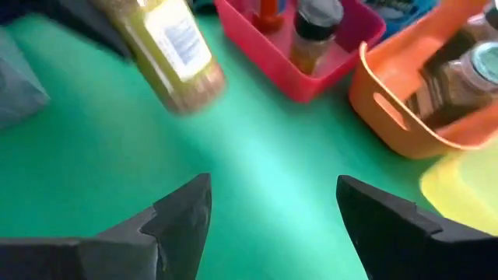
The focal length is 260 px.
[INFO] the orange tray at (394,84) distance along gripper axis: 24.0 centimeters
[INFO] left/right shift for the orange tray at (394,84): Right: 17.5 centimeters
